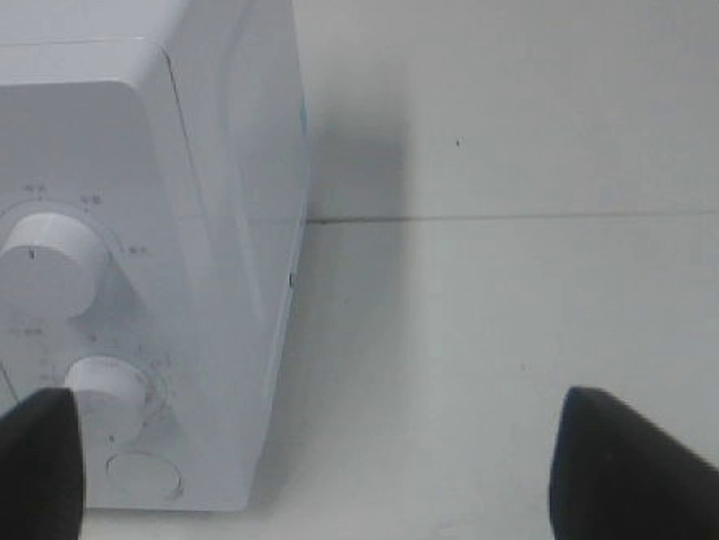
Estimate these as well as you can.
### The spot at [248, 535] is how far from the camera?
0.418 m

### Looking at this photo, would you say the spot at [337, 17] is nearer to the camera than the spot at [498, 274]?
no

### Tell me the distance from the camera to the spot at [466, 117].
0.718 m

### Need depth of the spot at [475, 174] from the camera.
0.652 m

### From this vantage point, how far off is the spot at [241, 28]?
0.404 m

